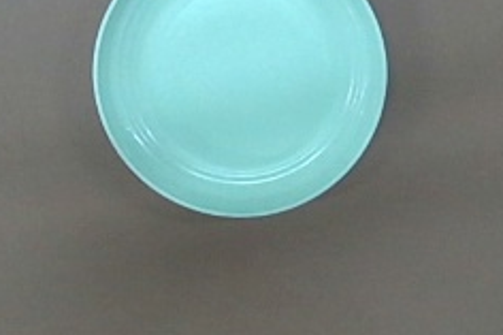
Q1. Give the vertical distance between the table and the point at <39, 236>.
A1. ~0.0 centimeters.

